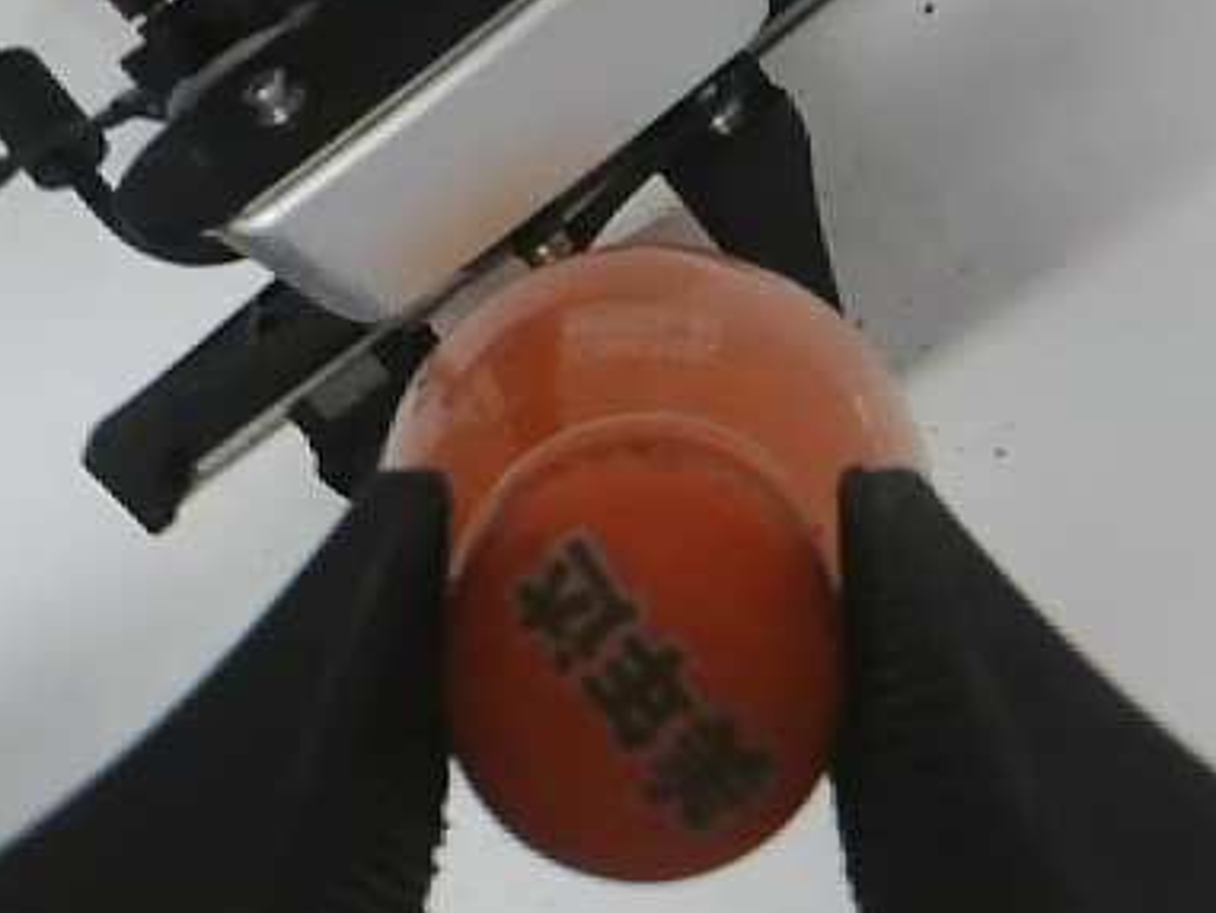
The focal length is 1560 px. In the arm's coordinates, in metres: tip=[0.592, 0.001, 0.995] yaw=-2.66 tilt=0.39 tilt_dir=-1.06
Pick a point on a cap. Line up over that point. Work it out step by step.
Cap: at (649, 707)
Spot straight below the gripper: (649, 591)
Error right in the picture ≈ 0.000 m
Error up in the picture ≈ -0.004 m
Picture right, in the arm's axes = (cos(yaw), sin(yaw)) = (cos(-2.66), sin(-2.66)) = (-0.886, -0.463)
Picture up, in the arm's axes = (-sin(yaw), cos(yaw)) = (0.463, -0.886)
Move = error right · picture right + error up · picture up = 0.000 · (-0.886, -0.463) + (-0.004) · (0.463, -0.886) = (-0.002, 0.004) m
Target = tip + move = (0.592, 0.001) + (-0.002, 0.004) = (0.590, 0.005) m
Distance to move = √((-0.002)² + 0.004²) = 0.004 m
Lined up already (within 0.02 m)? 0.004 < 0.02, so yes
